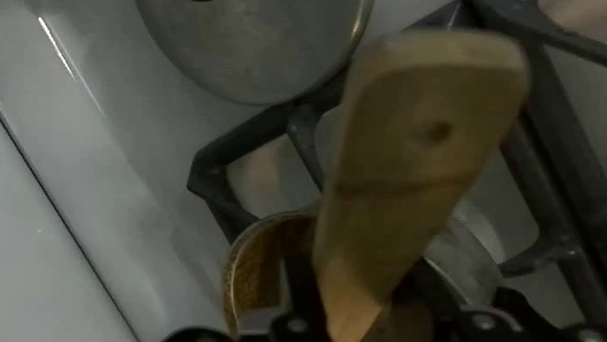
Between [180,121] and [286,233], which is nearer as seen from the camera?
[286,233]

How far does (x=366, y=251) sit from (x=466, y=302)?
0.17 m

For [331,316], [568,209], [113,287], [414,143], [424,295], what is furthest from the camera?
[113,287]

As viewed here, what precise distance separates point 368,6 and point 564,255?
15.9 centimetres

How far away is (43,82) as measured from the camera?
446mm

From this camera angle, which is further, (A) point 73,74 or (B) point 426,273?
(A) point 73,74

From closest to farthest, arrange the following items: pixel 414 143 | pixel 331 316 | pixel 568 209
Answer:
pixel 414 143 < pixel 331 316 < pixel 568 209

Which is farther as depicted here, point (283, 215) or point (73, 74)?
point (73, 74)

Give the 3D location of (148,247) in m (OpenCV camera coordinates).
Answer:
(-0.115, 0.057, 0.460)

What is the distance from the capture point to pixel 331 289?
0.504ft

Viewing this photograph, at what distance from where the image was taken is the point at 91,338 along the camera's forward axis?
373 millimetres

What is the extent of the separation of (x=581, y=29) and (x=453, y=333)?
230 millimetres

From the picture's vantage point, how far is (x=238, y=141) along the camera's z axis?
42.5 cm

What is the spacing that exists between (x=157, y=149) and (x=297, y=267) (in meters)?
0.33

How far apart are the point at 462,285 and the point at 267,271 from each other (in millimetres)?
133

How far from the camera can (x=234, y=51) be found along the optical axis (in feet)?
1.21

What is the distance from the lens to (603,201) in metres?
0.32

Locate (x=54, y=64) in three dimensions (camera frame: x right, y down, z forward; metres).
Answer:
(-0.182, -0.077, 0.455)

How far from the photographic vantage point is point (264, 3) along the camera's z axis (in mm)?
347

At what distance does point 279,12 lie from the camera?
345 mm

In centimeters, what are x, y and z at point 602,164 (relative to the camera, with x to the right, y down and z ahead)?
(14.5, -0.2, 32.8)

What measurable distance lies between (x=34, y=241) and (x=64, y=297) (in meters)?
0.04

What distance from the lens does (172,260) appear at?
1.543 feet
